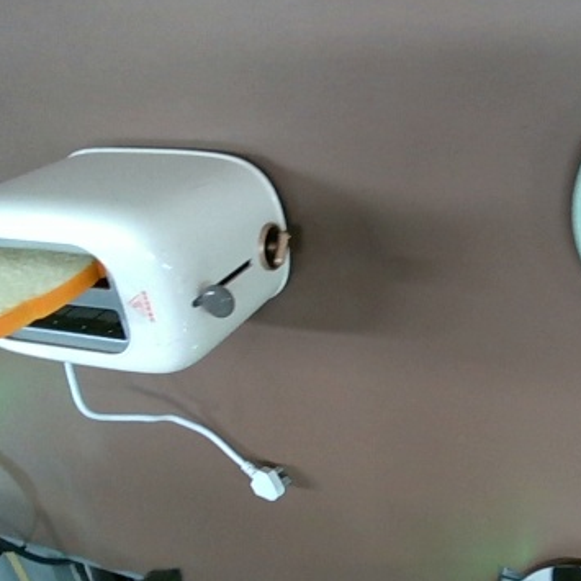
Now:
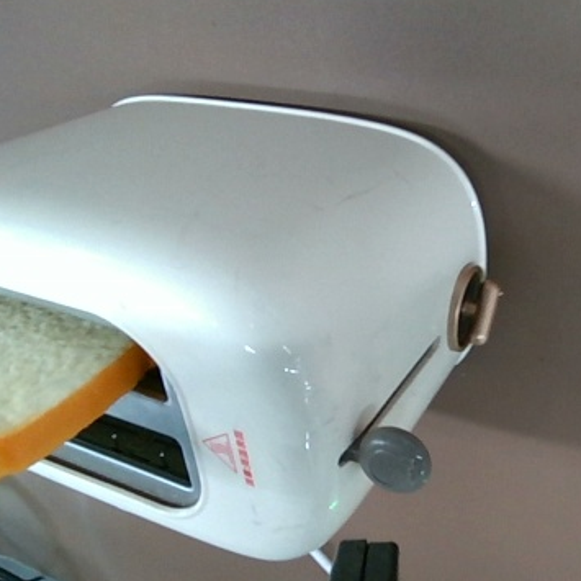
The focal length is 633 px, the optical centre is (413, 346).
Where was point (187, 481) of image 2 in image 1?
[123, 336]
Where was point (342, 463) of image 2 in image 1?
[195, 306]
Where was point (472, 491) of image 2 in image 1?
[315, 379]
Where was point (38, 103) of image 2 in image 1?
[18, 159]
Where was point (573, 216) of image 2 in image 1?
[327, 193]
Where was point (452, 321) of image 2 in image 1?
[261, 252]
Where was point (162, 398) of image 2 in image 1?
[108, 287]
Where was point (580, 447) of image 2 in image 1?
[365, 333]
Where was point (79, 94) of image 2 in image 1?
[45, 151]
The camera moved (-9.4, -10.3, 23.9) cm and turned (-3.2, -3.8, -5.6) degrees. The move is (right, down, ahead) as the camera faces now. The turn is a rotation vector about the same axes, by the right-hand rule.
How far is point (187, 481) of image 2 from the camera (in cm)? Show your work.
In image 1: (123, 336)
Lens distortion: small
Without the rotation = (123, 336) rotated by (3.2, 3.8, 5.6) degrees = (175, 276)
Parallax in y = 276 - 481 = -205 px
Pixels from centre = 276 - 346 = -70 px
Depth = (focal length · move down - pixels from centre · move ahead) / parallax = (633 · (-10.3) - (-70) · 23.9) / (-205) = (-6519.9 - (-1673)) / (-205) = -4846.9 / (-205) = 23.6 cm
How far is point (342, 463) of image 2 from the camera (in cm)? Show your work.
In image 1: (195, 306)
Lens distortion: small
Without the rotation = (195, 306) rotated by (3.2, 3.8, 5.6) degrees = (246, 253)
Parallax in y = 253 - 463 = -210 px
Pixels from centre = 253 - 346 = -93 px
Depth = (focal length · move down - pixels from centre · move ahead) / parallax = (633 · (-10.3) - (-93) · 23.9) / (-210) = (-6519.9 - (-2222.7)) / (-210) = -4297.2 / (-210) = 20.5 cm
